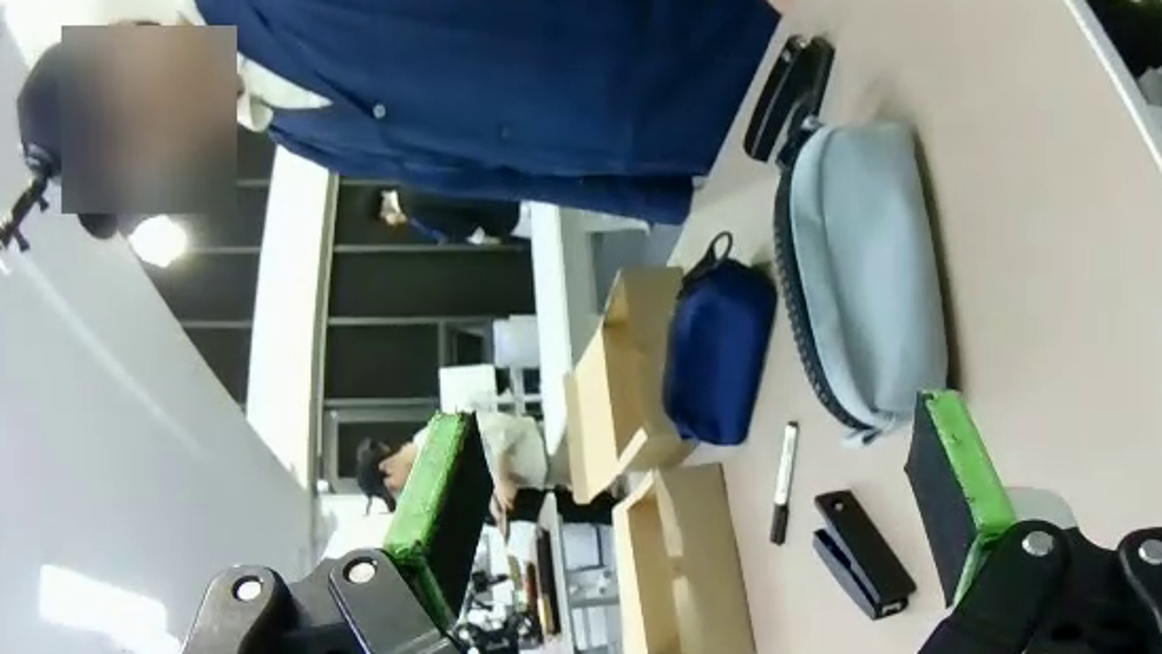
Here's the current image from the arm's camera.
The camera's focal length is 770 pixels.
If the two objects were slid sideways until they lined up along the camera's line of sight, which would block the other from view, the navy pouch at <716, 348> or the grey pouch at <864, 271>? The grey pouch
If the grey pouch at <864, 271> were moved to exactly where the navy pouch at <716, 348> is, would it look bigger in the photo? No
